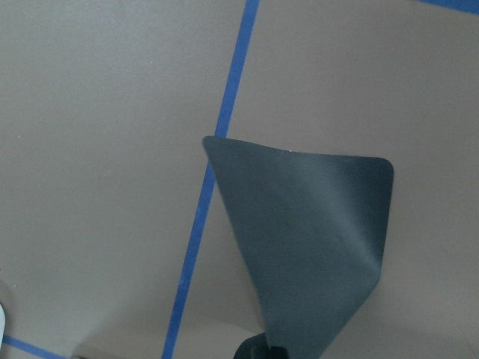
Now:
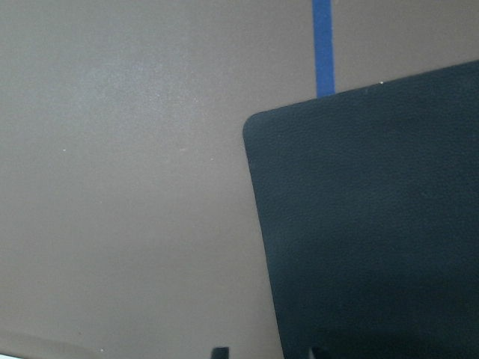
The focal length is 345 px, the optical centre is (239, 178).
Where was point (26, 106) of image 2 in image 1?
out of view
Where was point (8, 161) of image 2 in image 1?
out of view
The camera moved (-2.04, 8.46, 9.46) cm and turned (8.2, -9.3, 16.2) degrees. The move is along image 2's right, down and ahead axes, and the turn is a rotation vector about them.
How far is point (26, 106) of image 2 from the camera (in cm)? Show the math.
Same point in image 1: out of view, so can't triangulate
Depth ≈ 24.4 cm
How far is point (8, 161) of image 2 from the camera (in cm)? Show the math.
Same point in image 1: out of view, so can't triangulate
Depth ≈ 24.9 cm
